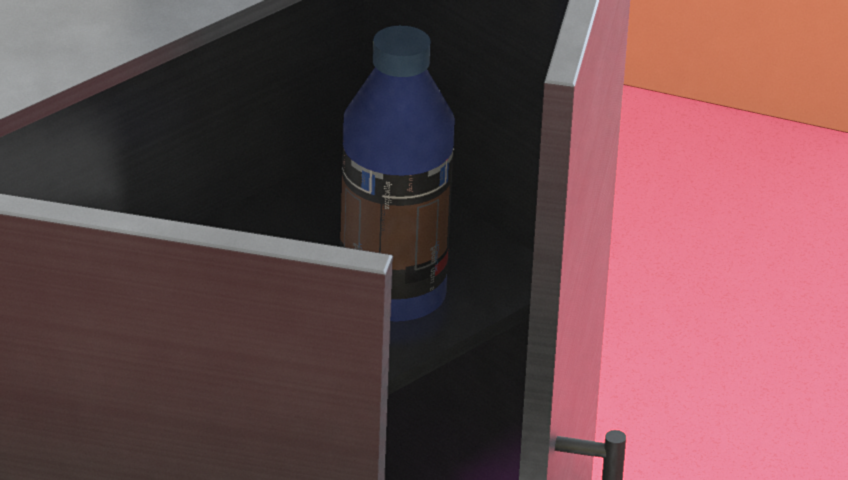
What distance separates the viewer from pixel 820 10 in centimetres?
365.7

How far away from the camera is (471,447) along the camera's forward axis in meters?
2.141

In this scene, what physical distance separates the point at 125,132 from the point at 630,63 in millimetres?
1858

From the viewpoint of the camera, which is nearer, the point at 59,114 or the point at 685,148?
the point at 59,114

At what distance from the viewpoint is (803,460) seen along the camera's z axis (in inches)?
129.51

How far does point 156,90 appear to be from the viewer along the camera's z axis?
195.8 centimetres

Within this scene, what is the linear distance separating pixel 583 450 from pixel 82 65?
0.340m

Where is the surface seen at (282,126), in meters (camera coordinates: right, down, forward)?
(-0.081, -0.065, 2.048)

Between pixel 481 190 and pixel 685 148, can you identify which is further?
pixel 685 148

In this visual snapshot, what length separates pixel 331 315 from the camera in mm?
1551

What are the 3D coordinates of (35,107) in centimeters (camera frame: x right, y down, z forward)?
(-17.7, -6.0, 163.0)

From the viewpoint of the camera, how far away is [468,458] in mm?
2148

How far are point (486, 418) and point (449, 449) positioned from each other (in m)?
0.051

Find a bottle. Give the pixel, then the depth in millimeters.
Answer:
[400,171], 1906 millimeters

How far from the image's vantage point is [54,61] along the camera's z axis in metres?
1.657

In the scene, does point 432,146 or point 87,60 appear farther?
point 432,146

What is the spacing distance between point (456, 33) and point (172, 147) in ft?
0.558

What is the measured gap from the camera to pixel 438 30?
6.586 ft
